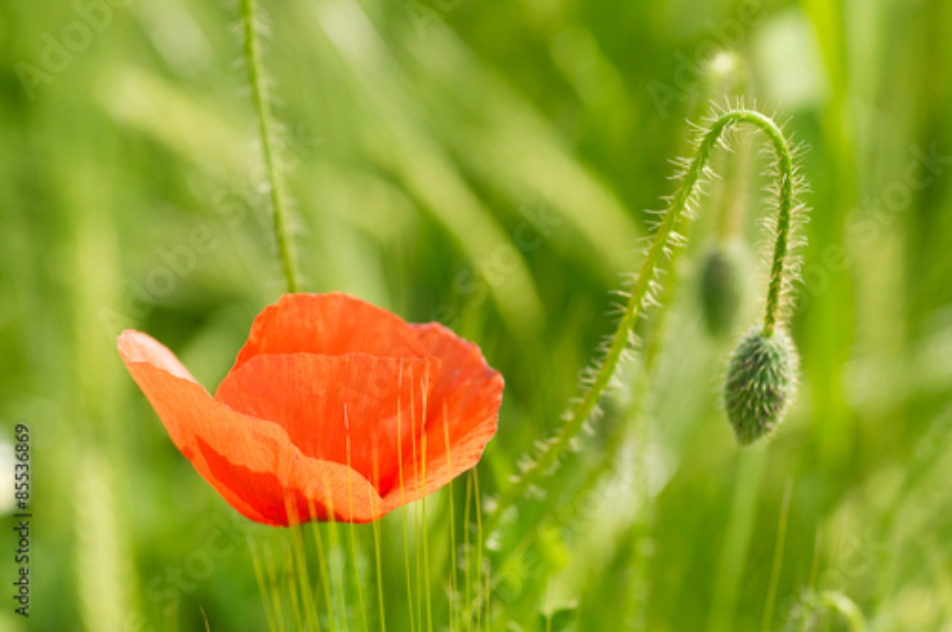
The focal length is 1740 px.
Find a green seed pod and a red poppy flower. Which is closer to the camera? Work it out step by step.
Green seed pod: at (760, 383), depth ≈ 32.6 cm
Red poppy flower: at (328, 412), depth ≈ 28.9 cm
Comparison: 28.9 < 32.6
Closer: red poppy flower
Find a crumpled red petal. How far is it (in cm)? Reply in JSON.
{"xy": [244, 448], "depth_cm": 27.9}
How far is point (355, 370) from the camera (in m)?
0.284
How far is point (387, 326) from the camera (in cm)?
30.8
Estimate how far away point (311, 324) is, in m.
0.309
